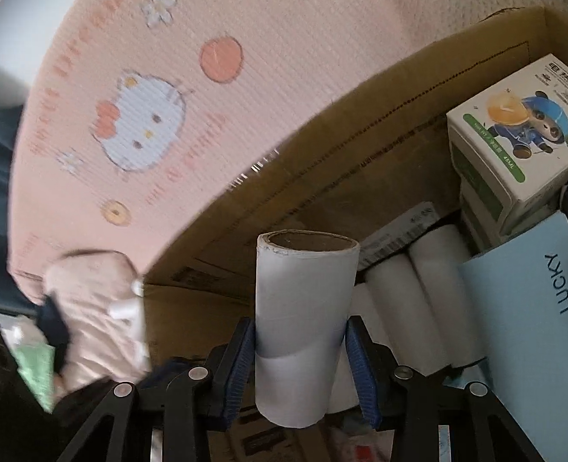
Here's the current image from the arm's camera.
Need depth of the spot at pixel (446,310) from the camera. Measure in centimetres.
14.1 cm
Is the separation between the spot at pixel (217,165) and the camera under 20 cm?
no
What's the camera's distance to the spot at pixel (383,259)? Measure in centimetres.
18.1 cm
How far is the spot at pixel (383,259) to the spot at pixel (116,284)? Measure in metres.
0.584 m
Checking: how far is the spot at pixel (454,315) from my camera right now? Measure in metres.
0.135 m
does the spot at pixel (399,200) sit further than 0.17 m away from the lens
no
